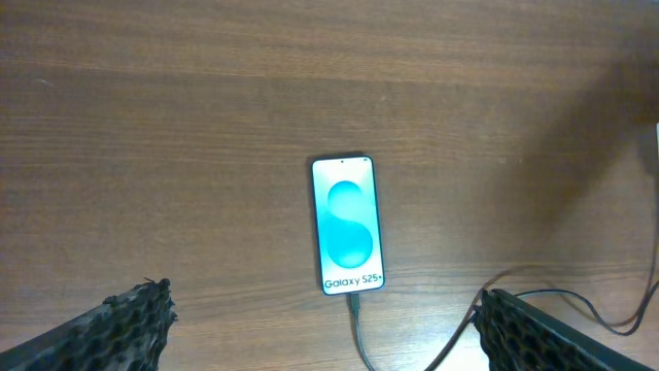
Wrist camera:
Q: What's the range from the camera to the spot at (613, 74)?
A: 0.494 metres
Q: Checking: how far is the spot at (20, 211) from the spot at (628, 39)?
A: 0.828 metres
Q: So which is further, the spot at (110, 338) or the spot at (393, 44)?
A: The spot at (393, 44)
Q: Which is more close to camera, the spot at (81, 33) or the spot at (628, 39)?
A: The spot at (81, 33)
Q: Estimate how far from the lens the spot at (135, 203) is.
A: 0.361 metres
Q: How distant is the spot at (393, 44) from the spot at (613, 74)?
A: 0.347 metres
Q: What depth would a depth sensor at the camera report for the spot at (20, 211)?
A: 0.340 metres
